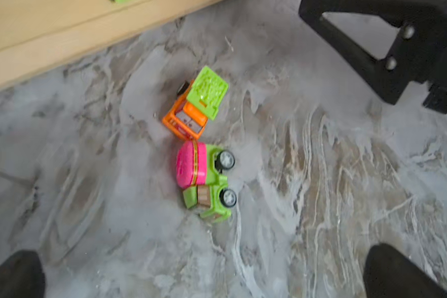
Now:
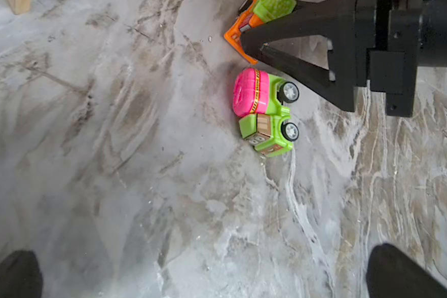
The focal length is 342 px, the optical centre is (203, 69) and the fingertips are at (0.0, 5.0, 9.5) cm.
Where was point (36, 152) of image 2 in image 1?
out of view
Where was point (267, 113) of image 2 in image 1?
[207, 183]
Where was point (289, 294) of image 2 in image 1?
out of view
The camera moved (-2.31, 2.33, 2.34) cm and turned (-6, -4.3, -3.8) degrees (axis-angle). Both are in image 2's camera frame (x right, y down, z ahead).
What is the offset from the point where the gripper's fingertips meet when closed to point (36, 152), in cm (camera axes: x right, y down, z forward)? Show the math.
Match in image 1: out of view, so can't triangulate
Depth: about 17.0 cm
Right of the camera: about -8.3 cm
Down from the camera: about 3.8 cm
Offset = (right, down, depth) - fingertips = (-8.3, 3.8, 17.0) - (0.0, 5.0, 9.5) = (-8.3, -1.2, 7.5) cm
Would the fingertips close on that exact spot? no
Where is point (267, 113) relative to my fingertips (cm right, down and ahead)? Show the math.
Match in image 1: (207, 183)
Lens distortion: small
Without the rotation = (207, 183) rotated by (6, 4.3, 3.8) degrees = (226, 146)
Shift in x = 226 - 267 = -41 px
Pixels from centre = 226 - 203 = 23 px
Depth = (focal length * move right - pixels from centre * move ahead) / shift = (342 * (-2.31) - 23 * 2.34) / (-41) = (-790.02 - 53.82) / (-41) = -843.84 / (-41) = 20.6 cm
Right of the camera: about 3.9 cm
Down from the camera: about 2.4 cm
Offset = (right, down, depth) - fingertips = (3.9, 2.4, 20.6) - (0.0, 5.0, 9.5) = (3.9, -2.6, 11.1) cm
Would the fingertips close on that exact spot? no
